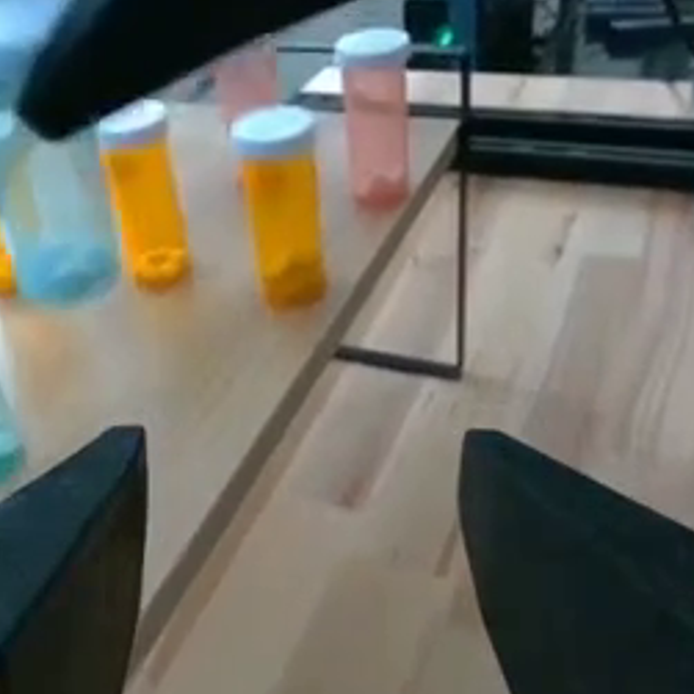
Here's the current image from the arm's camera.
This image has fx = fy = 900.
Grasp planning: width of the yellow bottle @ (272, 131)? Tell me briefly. The yellow bottle @ (272, 131): about 0.9 inches.
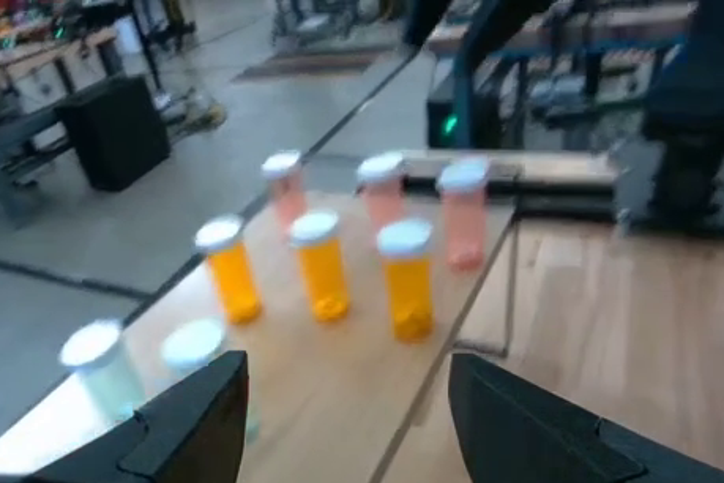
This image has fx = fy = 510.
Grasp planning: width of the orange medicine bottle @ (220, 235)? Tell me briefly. The orange medicine bottle @ (220, 235): about 0.9 inches.
